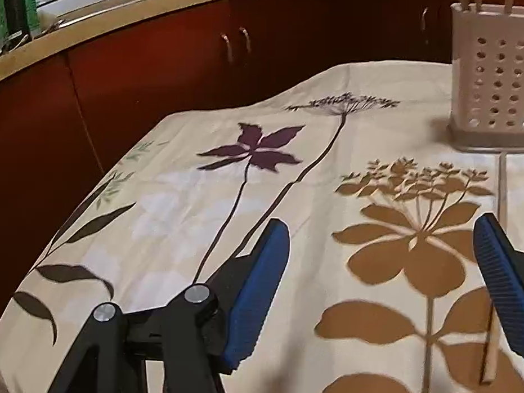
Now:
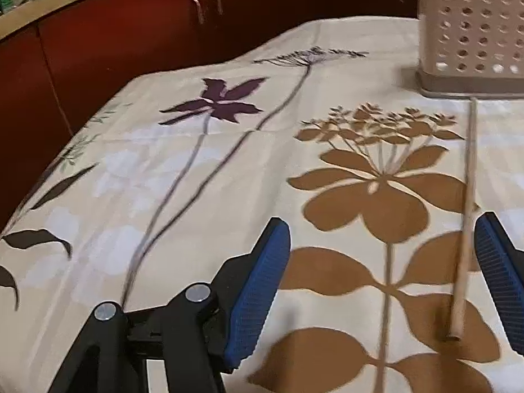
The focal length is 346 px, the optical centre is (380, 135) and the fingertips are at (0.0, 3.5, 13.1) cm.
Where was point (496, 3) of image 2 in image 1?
out of view
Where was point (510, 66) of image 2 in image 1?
out of view
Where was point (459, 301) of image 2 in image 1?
[493, 349]
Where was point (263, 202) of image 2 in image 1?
[309, 255]
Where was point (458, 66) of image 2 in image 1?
[489, 123]
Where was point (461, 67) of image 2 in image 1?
[492, 124]
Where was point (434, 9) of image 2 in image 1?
[468, 68]
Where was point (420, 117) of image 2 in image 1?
[453, 173]
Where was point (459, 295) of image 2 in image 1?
[492, 343]
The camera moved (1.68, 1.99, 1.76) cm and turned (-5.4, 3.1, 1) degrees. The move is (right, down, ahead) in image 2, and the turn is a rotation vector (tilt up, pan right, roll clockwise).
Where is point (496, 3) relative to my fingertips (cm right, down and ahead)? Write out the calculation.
In image 1: out of view, so can't triangulate
Estimated depth: about 28.5 cm
Right of the camera: about 10.5 cm
Down from the camera: about -12.1 cm
Offset = (right, down, depth) - fingertips = (10.5, -12.1, 28.5) - (0.0, 3.5, 13.1) = (10.5, -15.6, 15.4) cm
Would closing now pinch that exact spot? no
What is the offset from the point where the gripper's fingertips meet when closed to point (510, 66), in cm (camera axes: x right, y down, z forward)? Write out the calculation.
In image 1: out of view, so can't triangulate
Estimated depth: about 32.2 cm
Right of the camera: about 13.0 cm
Down from the camera: about -6.9 cm
Offset = (right, down, depth) - fingertips = (13.0, -6.9, 32.2) - (0.0, 3.5, 13.1) = (13.0, -10.4, 19.1) cm
Would closing now pinch that exact spot? no
